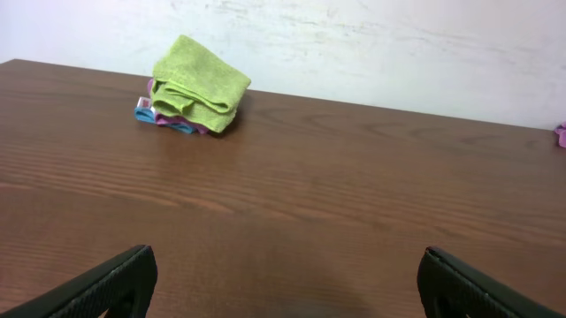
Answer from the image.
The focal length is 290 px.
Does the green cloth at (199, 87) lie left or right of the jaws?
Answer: left
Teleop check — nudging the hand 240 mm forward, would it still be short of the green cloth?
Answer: yep
